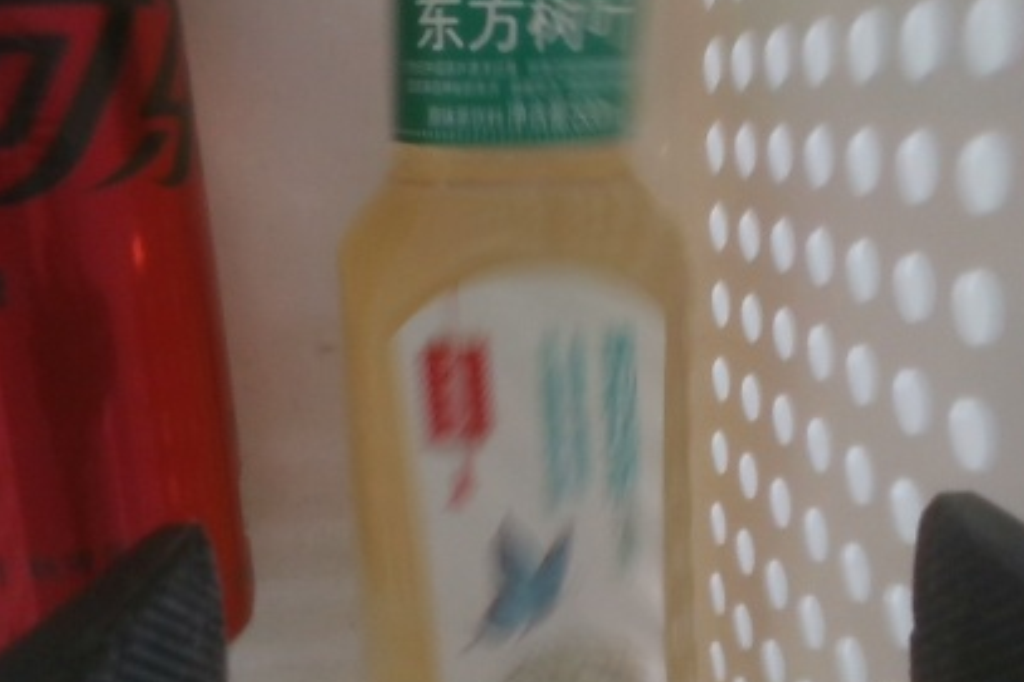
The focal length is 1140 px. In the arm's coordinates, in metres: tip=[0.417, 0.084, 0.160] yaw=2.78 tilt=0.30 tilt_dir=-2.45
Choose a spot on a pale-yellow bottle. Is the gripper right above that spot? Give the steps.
Pale-yellow bottle: pixel (519, 358)
Spot straight below the gripper: (510, 474)
Offset right in the picture ~ 0.001 m
Offset up in the picture ~ 0.019 m
Picture right, in the arm's axes = (cos(yaw), sin(yaw)) = (cos(2.78), sin(2.78)) = (-0.935, 0.354)
Picture up, in the arm's axes = (-sin(yaw), cos(yaw)) = (-0.354, -0.935)
Move = offset right * picture right + offset up * picture up = 0.001 * (-0.935, 0.354) + 0.019 * (-0.354, -0.935) = (-0.008, -0.017) m
New position = tip + move = (0.417, 0.084) + (-0.008, -0.017) = (0.409, 0.067) m
Distance to move = sqrt((-0.008)**2 + (-0.017)**2) = 0.019 m
Lined up (within 0.02 m)? 0.019 < 0.02, so yes
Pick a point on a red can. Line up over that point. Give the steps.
Red can: pixel (11, 232)
Spot straight below the gripper: (510, 474)
Offset right in the picture ~ -0.072 m
Offset up in the picture ~ 0.040 m
Picture right, in the arm's axes = (cos(yaw), sin(yaw)) = (cos(2.78), sin(2.78)) = (-0.935, 0.354)
Picture up, in the arm's axes = (-sin(yaw), cos(yaw)) = (-0.354, -0.935)
Move = offset right * picture right + offset up * picture up = -0.072 * (-0.935, 0.354) + 0.040 * (-0.354, -0.935) = (0.053, -0.063) m
New position = tip + move = (0.417, 0.084) + (0.053, -0.063) = (0.470, 0.021) m
Distance to move = sqrt(0.053**2 + (-0.063)**2) = 0.082 m
Already lined up (within 0.02 m)? 0.082 >= 0.02, so no
